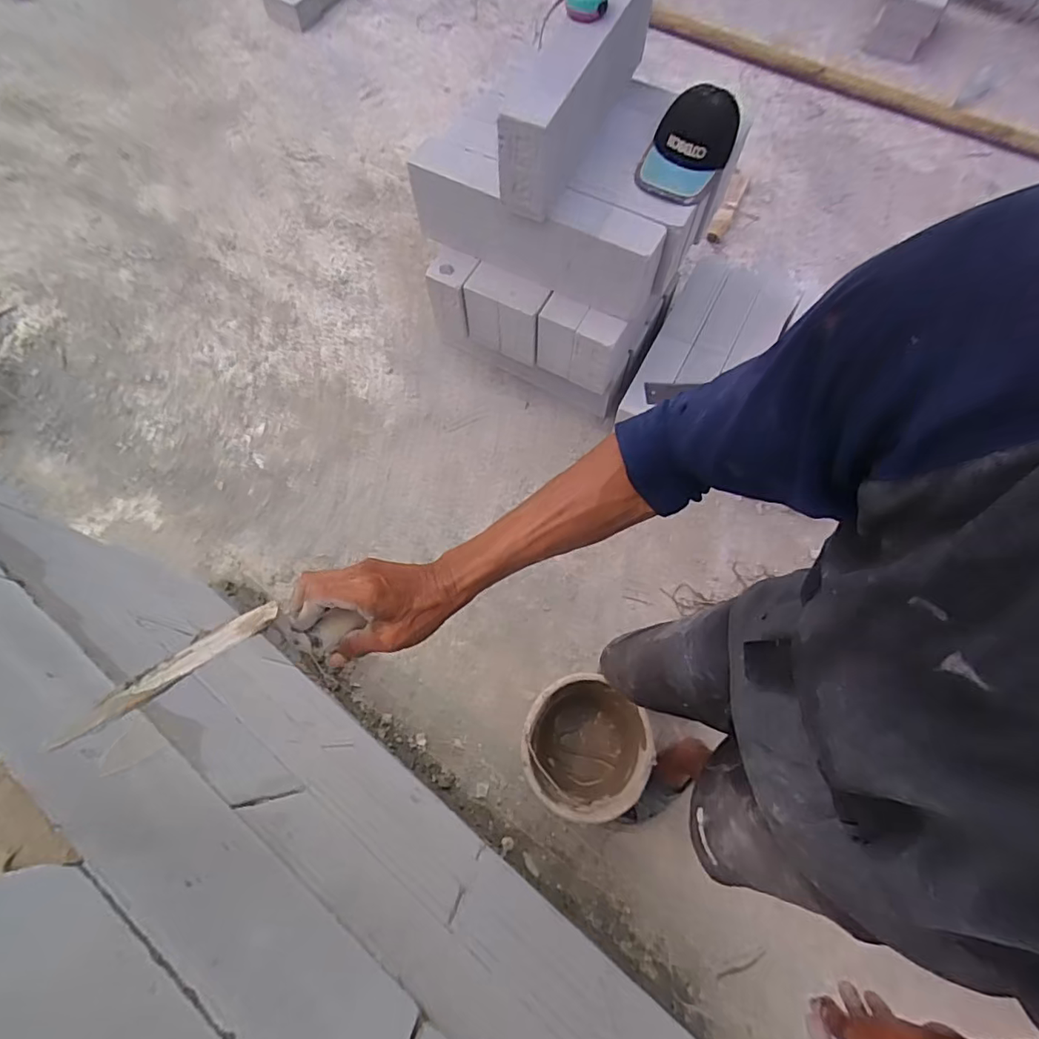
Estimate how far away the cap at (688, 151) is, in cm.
116.4
